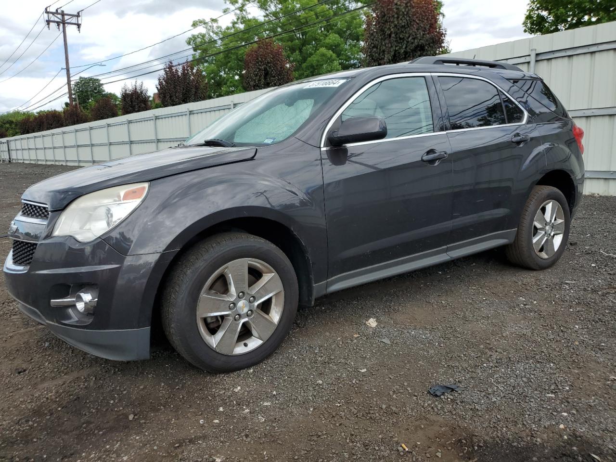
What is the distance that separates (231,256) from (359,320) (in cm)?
129

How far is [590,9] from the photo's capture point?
87.1 ft

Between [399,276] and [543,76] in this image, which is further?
[543,76]

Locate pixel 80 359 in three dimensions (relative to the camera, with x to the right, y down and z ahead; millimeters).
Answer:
(-1432, 809, 3094)

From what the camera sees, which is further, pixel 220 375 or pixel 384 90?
pixel 384 90

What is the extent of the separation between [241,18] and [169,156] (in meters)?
47.8

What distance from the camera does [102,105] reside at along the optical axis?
3306 centimetres

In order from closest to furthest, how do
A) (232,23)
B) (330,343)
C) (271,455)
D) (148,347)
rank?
1. (271,455)
2. (148,347)
3. (330,343)
4. (232,23)

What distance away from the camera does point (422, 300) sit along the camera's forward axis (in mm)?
3922

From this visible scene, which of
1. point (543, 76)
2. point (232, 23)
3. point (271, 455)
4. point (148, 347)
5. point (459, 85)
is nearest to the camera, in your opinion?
point (271, 455)

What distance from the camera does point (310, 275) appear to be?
10.0 ft

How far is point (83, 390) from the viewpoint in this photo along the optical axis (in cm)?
273

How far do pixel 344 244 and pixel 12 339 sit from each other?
242 cm

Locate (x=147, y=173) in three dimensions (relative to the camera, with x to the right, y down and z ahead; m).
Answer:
(-0.85, -0.30, 2.62)

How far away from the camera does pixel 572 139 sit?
4512 mm

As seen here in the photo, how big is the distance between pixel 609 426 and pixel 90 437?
94.0 inches

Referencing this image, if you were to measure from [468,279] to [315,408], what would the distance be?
240 centimetres

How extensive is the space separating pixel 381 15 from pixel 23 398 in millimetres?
10802

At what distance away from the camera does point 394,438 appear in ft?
7.29

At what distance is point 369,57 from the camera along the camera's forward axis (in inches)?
457

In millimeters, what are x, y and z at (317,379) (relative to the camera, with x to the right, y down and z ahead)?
(53, 835, 2770)

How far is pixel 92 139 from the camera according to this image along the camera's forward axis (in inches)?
1067

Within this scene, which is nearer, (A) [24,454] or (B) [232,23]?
(A) [24,454]
